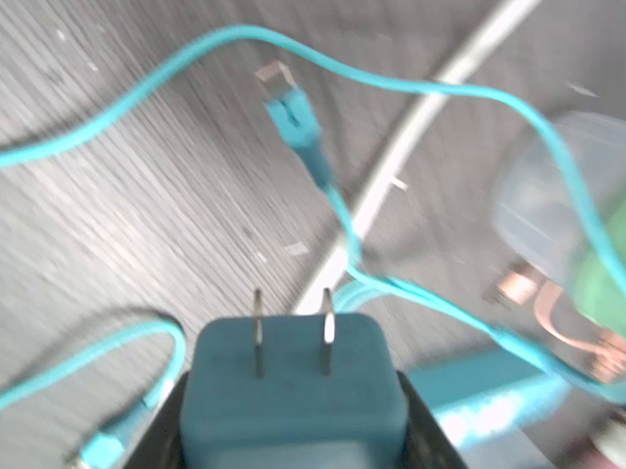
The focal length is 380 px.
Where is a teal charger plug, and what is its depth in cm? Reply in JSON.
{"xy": [294, 406], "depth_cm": 6.5}
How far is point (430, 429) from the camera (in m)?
0.073
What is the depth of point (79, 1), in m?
0.103
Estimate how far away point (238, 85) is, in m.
0.130
